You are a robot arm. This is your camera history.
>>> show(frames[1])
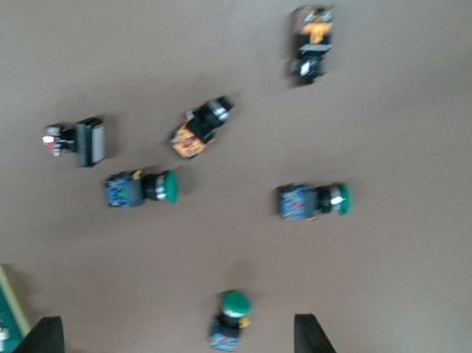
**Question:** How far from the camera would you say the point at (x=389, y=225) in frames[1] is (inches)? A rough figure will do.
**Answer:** 20 in.

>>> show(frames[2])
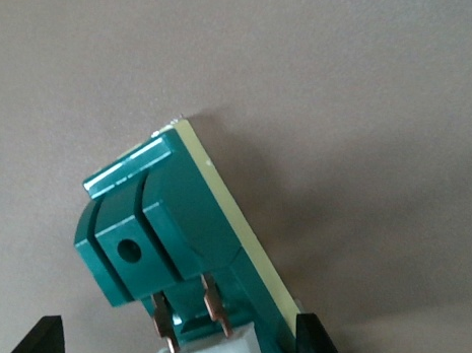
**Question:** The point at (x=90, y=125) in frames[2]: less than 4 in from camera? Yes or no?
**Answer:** No.

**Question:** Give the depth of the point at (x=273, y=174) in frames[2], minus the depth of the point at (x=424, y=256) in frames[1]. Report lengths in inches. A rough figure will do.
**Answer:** -15 in.

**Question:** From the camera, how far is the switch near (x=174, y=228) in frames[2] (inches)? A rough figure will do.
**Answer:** 5 in.

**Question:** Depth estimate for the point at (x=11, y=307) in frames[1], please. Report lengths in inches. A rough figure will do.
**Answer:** 19 in.

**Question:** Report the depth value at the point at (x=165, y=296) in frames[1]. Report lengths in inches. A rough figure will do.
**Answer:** 20 in.

